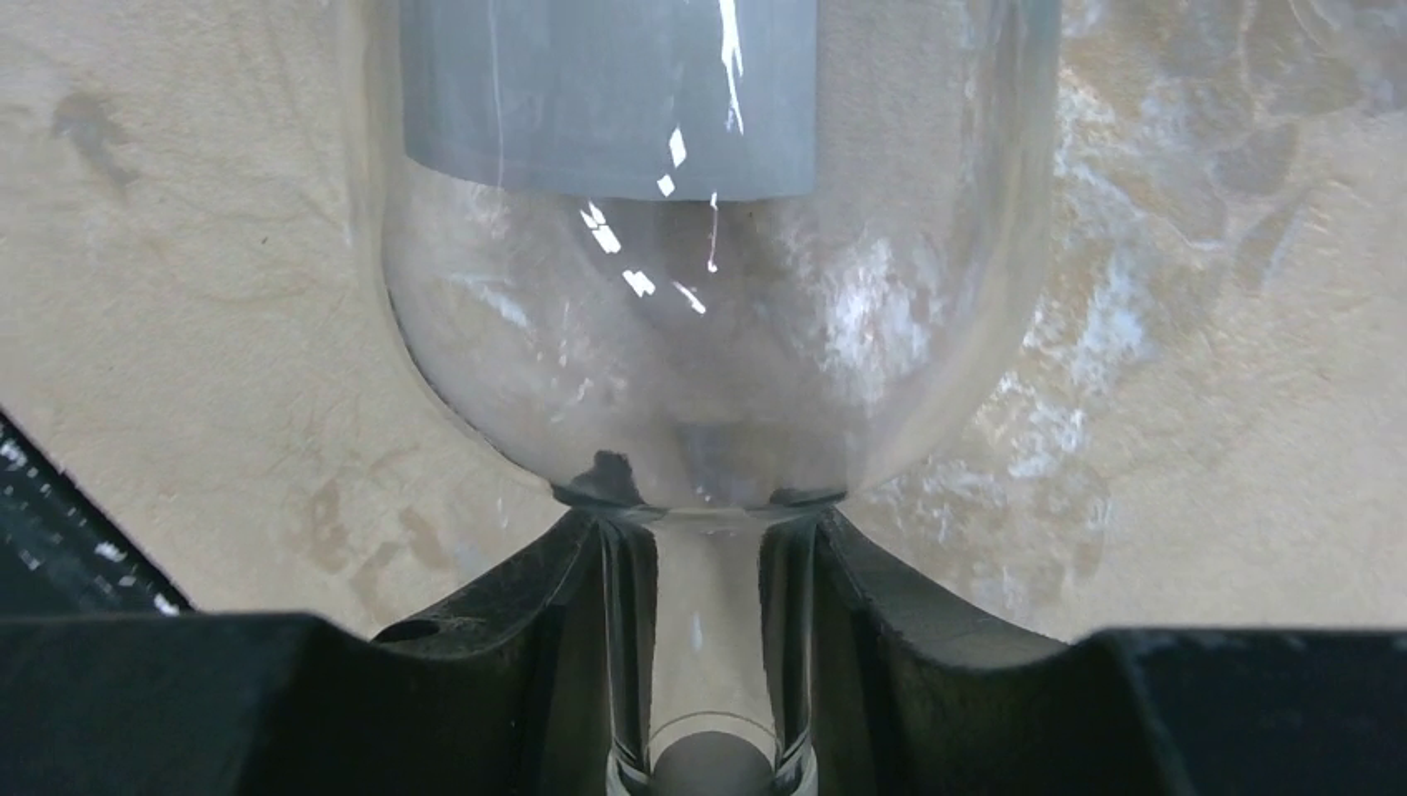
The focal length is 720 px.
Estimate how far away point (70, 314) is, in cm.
17.5
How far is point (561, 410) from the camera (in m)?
0.173
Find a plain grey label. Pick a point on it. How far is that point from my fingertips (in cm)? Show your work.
Where the fingertips would meet: pixel (707, 535), depth ≈ 14.8 cm
Plain grey label: pixel (583, 98), depth ≈ 15.4 cm
Ahead = object depth - fingertip depth = 15.4 - 14.8 = 0.6 cm
Right of the fingertips ≈ -2.7 cm
Down from the fingertips ≈ -9.2 cm
Distance = √(ahead² + right² + down²) = √(0.6² + (-2.7)² + (-9.2)²) = 9.6 cm
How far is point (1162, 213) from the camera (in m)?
0.160
